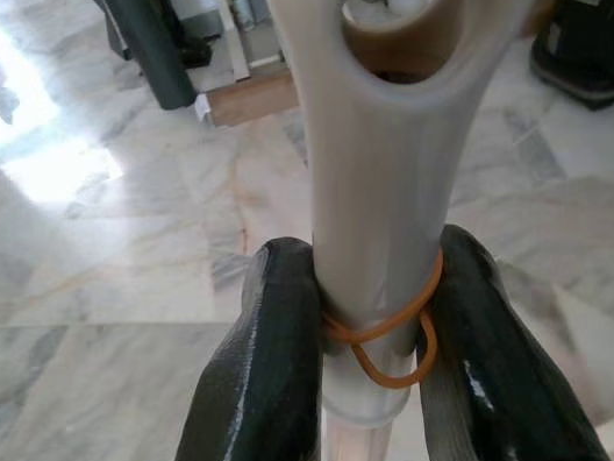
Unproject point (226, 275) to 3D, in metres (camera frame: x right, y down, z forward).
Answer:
(-0.172, 0.097, 1.020)

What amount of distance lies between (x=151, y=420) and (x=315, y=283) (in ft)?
2.95

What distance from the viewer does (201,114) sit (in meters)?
1.31

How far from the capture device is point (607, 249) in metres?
0.90

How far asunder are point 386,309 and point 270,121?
128.3 centimetres

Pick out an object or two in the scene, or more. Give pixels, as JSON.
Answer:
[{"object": "handle", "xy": [373, 189]}]

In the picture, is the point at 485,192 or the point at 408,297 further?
the point at 485,192

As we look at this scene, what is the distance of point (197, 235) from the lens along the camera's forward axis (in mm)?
1106

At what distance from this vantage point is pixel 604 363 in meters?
0.79

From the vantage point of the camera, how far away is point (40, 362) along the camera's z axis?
38.34 inches

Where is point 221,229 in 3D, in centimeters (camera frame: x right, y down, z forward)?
(-19.6, -0.1, 110.3)

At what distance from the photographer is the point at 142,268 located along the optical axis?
3.526ft

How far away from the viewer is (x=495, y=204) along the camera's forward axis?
1.00 metres

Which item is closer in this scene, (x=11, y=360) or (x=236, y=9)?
(x=11, y=360)

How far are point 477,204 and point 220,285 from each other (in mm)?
582

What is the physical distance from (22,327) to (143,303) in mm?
270

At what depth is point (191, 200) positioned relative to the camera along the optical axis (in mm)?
1180

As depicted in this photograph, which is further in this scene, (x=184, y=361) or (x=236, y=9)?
(x=236, y=9)
